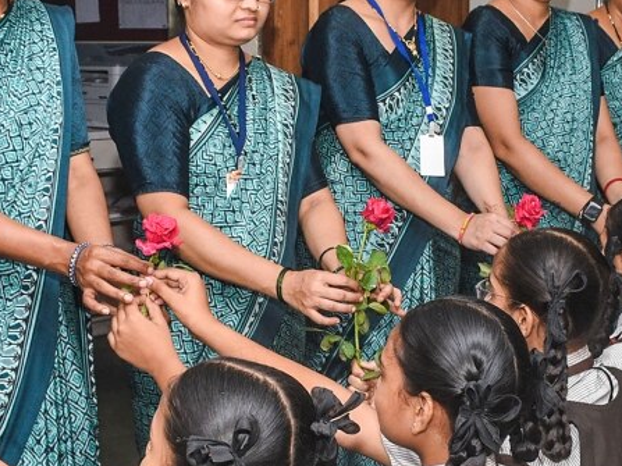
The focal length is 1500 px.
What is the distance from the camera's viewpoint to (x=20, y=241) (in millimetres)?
2543

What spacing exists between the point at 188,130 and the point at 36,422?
24.4 inches

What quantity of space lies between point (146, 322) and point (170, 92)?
619 millimetres

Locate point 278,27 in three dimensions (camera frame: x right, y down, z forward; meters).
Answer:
(-0.09, -0.57, 4.19)

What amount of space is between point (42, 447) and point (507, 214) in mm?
1269

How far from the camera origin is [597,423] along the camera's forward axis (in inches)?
98.1

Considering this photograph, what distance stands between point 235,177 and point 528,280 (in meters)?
0.63

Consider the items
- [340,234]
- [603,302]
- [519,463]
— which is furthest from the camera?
[340,234]

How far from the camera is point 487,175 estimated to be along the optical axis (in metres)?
3.59

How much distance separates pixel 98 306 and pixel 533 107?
172 cm

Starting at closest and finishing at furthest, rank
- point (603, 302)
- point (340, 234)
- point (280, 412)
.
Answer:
1. point (280, 412)
2. point (603, 302)
3. point (340, 234)

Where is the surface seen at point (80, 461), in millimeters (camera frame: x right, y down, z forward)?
(-419, 415, 2754)

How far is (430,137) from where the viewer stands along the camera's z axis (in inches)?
135

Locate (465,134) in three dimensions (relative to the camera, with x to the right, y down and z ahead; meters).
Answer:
(0.37, -0.24, 3.59)

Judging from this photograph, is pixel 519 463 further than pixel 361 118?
No

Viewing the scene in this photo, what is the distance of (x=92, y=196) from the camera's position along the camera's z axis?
2805 millimetres

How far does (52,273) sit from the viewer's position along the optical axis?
2.69 metres

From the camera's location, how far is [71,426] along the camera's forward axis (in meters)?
2.74

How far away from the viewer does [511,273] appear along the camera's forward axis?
264 centimetres

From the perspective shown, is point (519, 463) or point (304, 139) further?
point (304, 139)

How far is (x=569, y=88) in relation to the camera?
389 centimetres

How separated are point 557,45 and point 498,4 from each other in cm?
19
